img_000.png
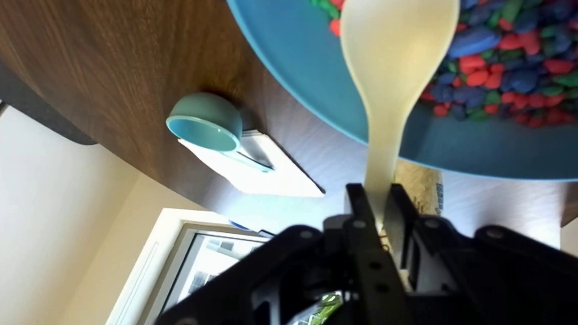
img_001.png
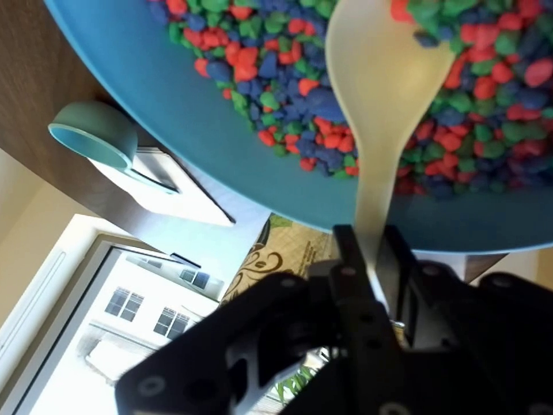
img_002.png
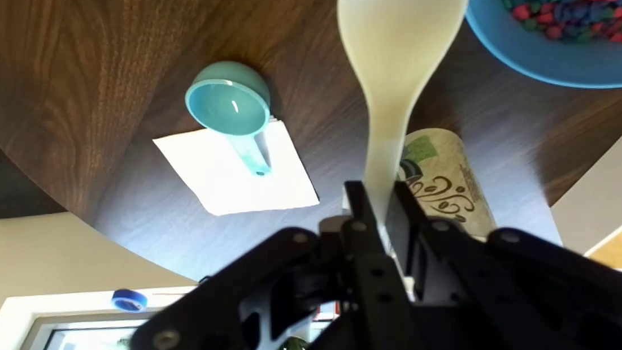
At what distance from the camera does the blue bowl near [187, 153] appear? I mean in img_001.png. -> roughly 17.7 cm
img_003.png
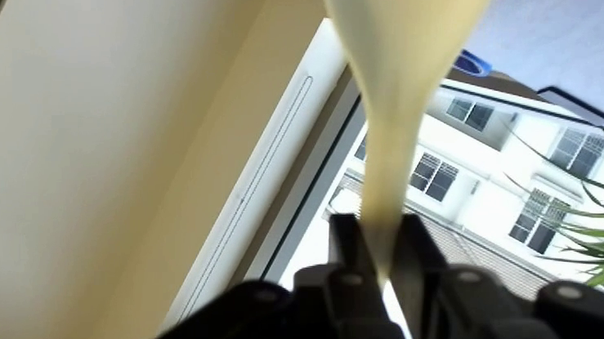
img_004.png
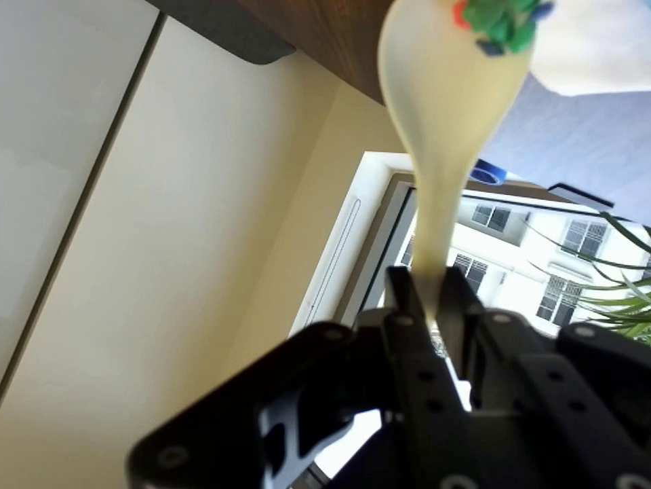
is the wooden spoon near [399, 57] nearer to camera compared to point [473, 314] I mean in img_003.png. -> no
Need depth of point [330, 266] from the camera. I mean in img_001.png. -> roughly 14.5 cm
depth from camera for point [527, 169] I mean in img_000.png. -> roughly 15.1 cm
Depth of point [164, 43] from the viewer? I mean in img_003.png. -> roughly 161.0 cm
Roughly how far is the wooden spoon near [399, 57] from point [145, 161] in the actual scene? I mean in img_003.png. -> roughly 159.1 cm
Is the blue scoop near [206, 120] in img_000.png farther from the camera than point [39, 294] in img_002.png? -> no
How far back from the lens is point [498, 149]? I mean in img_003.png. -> roughly 376.1 cm
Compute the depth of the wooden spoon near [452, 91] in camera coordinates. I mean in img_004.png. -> roughly 13.4 cm
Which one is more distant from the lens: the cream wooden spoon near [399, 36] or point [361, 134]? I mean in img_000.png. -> point [361, 134]
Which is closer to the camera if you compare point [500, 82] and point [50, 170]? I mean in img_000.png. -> point [500, 82]
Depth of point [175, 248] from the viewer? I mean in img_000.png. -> roughly 166.1 cm
